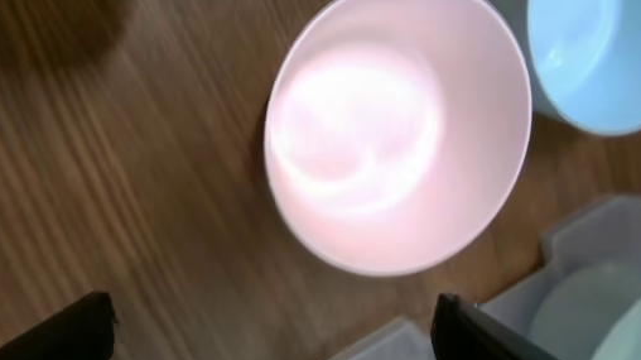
If we only count the gripper's forward direction, how far is the blue bowl at (602, 27) from the fingertips?
[A] 49.2 centimetres
[B] 17.5 centimetres
[C] 82.4 centimetres
[D] 29.3 centimetres
B
Is the target, the blue bowl at (602, 27), left or right of where the fingers are?
[A] left
[B] right
B
